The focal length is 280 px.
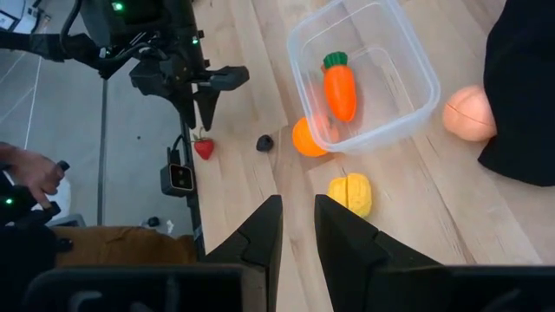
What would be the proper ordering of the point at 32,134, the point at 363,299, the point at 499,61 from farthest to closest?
the point at 32,134 → the point at 499,61 → the point at 363,299

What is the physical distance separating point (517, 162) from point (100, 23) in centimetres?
44.1

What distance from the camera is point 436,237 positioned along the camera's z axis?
0.282 meters

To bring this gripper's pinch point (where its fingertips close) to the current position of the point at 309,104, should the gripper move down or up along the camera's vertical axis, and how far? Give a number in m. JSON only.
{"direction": "up", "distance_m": 0.077}

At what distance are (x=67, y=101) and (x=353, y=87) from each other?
3.759m

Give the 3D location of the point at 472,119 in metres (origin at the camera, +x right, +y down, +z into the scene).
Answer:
(0.180, -0.036, 0.254)

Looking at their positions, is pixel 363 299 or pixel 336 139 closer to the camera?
pixel 363 299

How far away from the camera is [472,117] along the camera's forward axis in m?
0.254

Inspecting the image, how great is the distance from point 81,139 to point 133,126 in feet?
2.858

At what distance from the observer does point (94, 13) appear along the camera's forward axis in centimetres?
30.6

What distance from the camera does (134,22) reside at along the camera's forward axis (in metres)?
0.321

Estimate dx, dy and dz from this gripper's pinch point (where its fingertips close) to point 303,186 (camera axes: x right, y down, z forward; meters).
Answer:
(0.026, 0.019, 0.267)

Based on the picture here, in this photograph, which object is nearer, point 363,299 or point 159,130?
point 363,299

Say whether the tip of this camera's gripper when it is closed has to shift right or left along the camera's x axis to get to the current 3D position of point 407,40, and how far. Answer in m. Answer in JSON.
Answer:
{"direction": "right", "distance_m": 0.115}

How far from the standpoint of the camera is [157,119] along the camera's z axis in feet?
6.905

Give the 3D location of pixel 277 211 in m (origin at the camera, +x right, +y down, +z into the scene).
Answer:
(0.000, 0.017, 0.088)

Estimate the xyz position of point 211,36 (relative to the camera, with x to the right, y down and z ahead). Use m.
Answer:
(-0.133, -0.250, 0.574)

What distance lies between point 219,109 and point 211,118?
2.65 inches

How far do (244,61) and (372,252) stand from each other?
0.485 meters

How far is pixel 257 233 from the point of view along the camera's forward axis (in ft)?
0.236

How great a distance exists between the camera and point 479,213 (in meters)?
0.268

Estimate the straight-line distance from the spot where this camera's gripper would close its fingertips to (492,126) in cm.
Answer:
23.5

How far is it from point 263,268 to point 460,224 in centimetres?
28.7

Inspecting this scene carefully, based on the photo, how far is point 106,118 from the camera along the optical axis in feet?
8.348

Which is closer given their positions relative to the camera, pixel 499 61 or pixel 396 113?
pixel 499 61

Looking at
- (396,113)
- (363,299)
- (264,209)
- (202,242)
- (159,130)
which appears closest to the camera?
(363,299)

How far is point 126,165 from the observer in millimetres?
2175
